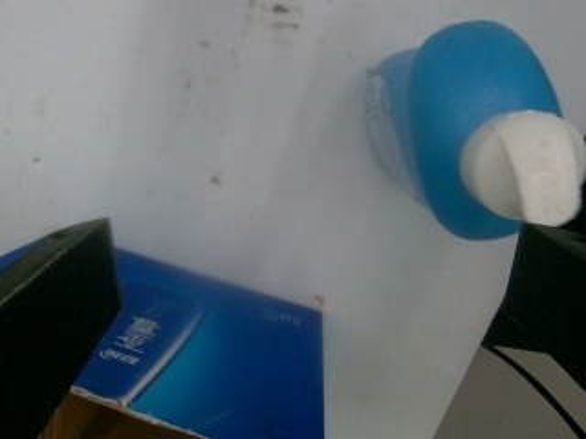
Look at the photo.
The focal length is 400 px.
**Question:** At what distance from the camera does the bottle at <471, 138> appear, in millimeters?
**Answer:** 132mm.

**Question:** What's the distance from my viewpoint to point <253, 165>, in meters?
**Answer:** 0.317m.

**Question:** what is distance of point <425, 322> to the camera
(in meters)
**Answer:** 0.349m.

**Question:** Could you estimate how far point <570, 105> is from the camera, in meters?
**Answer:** 0.293m.

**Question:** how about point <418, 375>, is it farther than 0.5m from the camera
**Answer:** No.

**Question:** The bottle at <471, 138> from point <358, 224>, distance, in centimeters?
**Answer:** 19.7cm.

